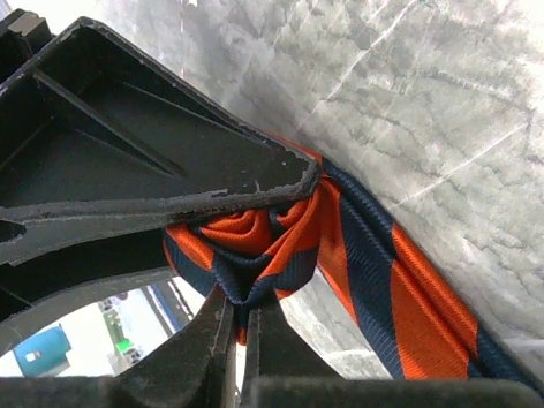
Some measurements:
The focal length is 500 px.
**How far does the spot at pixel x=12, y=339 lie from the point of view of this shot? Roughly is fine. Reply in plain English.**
It's roughly 156 mm from the lens.

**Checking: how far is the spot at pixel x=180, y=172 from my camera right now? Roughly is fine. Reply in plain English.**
Depth: 133 mm.

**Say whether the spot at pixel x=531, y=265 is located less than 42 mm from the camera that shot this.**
no

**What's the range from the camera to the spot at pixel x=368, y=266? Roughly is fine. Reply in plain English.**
Its depth is about 137 mm.

